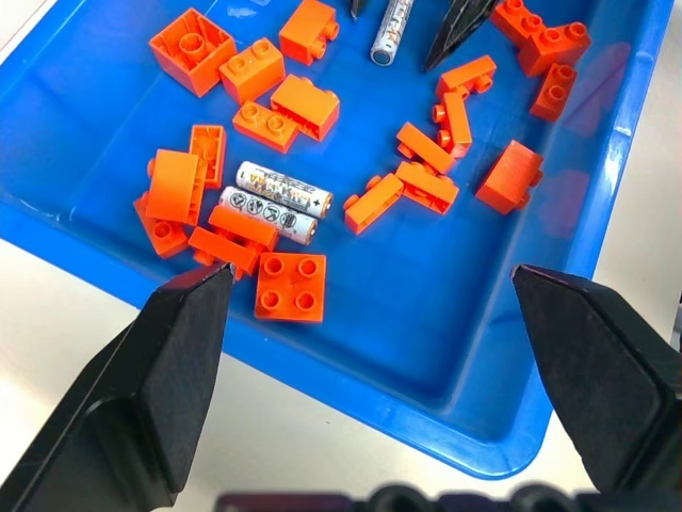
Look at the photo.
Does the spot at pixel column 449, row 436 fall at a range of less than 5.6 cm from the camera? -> No.
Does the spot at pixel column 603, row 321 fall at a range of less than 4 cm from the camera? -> No.
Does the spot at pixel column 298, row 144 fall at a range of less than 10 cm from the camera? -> No.
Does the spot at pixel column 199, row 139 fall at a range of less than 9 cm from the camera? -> No.
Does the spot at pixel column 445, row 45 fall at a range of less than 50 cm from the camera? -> Yes.
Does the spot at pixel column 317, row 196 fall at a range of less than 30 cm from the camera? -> Yes.
